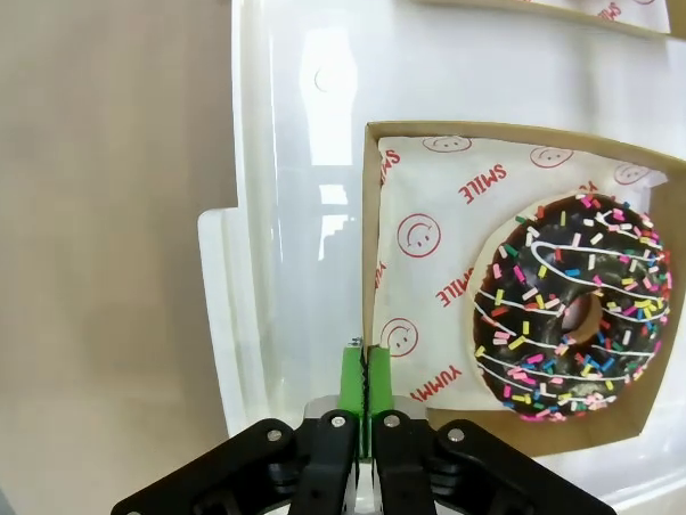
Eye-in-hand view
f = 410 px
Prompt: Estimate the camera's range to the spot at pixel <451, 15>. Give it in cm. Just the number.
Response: 14.7

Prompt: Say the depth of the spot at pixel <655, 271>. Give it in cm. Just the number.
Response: 13.6

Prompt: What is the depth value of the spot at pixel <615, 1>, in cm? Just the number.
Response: 13.2

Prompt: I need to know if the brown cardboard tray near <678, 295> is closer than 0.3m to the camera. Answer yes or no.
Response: yes

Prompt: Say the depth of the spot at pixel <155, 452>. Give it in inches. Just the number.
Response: 7.9

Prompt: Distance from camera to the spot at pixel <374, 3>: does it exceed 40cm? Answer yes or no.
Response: no

